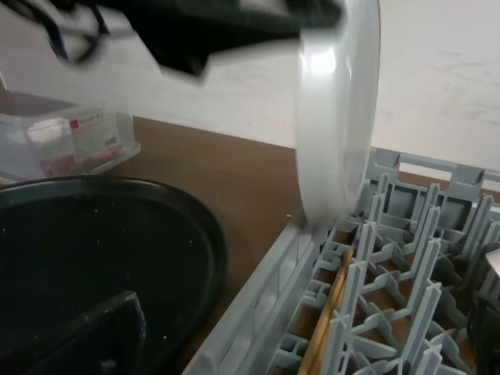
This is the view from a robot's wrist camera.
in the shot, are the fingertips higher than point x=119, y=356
Yes.
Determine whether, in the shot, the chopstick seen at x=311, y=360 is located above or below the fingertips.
In the shot, the chopstick seen at x=311, y=360 is below the fingertips.
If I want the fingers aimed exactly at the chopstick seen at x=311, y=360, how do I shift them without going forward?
You point straight at the chopstick seen at x=311, y=360 after moving 0.7 cm to the right and 14.7 cm down.
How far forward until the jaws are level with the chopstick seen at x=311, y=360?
For the fingertips to be even with the chopstick seen at x=311, y=360, the arm must advance 9.9 cm.
